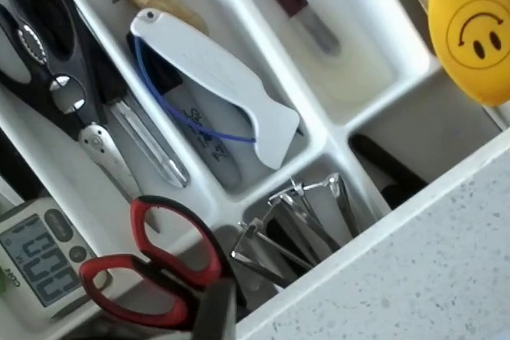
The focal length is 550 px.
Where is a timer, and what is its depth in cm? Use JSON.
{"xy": [36, 257], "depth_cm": 41.0}
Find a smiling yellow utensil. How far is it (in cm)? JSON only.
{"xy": [478, 39], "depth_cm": 39.7}
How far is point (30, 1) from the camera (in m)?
0.40
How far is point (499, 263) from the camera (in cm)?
31.2
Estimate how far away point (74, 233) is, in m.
0.41
